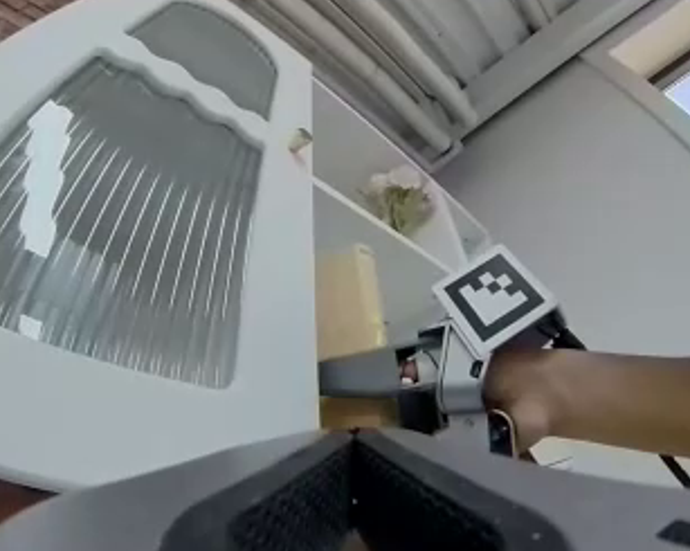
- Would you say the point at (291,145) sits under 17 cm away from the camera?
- No.
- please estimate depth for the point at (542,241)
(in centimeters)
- 125.1 cm.
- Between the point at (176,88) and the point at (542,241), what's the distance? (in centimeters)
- 136.8 cm.
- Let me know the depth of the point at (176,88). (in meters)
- 0.289 m.
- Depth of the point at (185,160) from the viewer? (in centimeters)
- 26.7 cm.
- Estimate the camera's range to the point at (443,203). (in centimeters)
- 80.7 cm.
